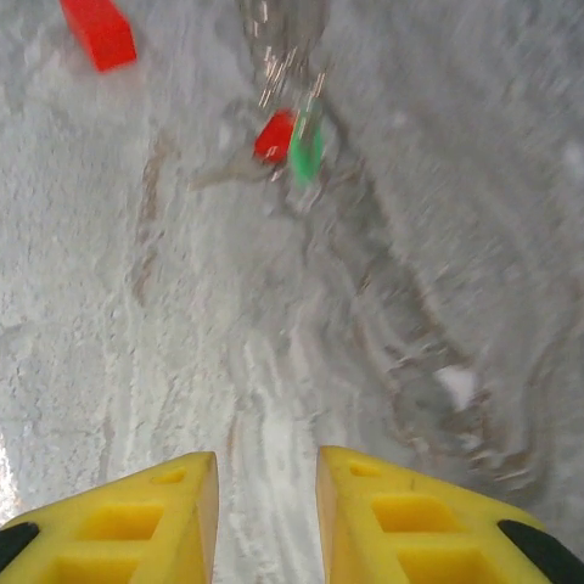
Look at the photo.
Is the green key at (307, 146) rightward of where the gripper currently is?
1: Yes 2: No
1: Yes
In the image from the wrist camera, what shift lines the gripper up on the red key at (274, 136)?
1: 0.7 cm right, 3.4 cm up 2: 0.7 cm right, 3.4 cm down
1: 0.7 cm right, 3.4 cm up
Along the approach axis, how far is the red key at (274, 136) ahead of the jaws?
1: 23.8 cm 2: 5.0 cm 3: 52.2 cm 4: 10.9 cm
1: 23.8 cm
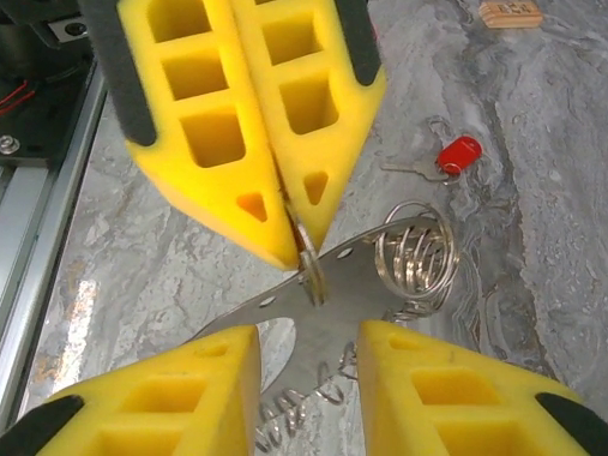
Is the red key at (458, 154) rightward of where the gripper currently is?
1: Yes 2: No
1: Yes
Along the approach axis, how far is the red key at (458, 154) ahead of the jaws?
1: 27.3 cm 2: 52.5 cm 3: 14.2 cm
1: 27.3 cm
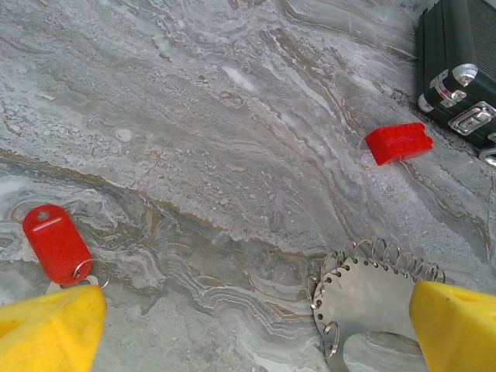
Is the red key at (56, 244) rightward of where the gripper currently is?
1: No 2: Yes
1: No
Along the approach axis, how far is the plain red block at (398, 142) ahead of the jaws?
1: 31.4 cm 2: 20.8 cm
2: 20.8 cm
